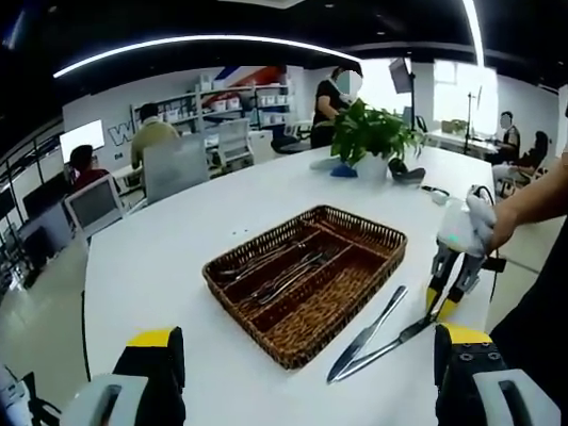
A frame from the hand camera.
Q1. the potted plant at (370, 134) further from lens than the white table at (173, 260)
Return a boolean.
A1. true

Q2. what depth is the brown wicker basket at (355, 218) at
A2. The depth of the brown wicker basket at (355, 218) is 0.522 m.

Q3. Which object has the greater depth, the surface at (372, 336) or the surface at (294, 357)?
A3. Of the surface at (372, 336) and the surface at (294, 357), the one sitting further away is the surface at (372, 336).

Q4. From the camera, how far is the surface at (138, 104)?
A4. The z-distance from the camera to the surface at (138, 104) is 3.582 m.

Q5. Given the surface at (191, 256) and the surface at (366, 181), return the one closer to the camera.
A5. Between the surface at (191, 256) and the surface at (366, 181), the lens is nearest to the surface at (191, 256).

